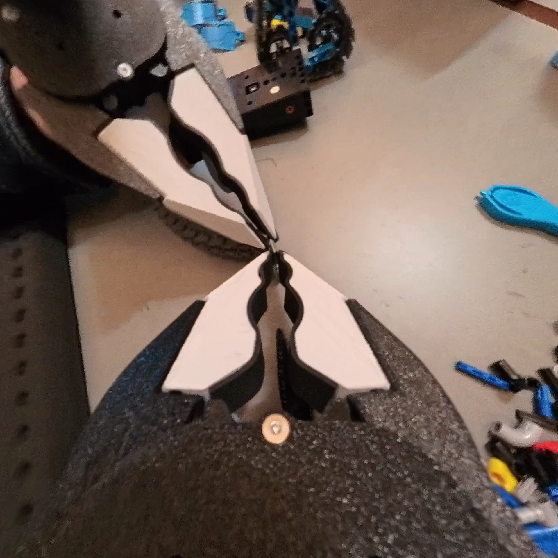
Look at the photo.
In this image, the depth of the point at (178, 524) is roughly 1.5 inches.
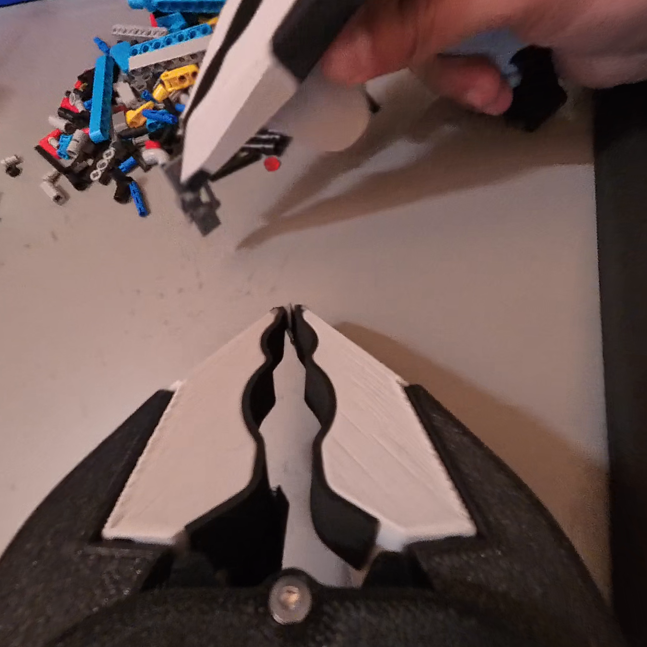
In this image, the depth of the point at (580, 222) is roughly 7.3 inches.
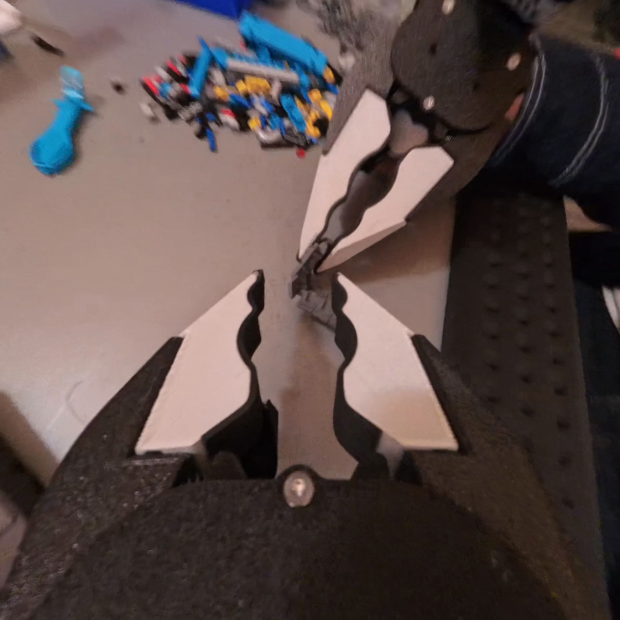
In this image, the depth of the point at (505, 142) is roughly 8.6 inches.
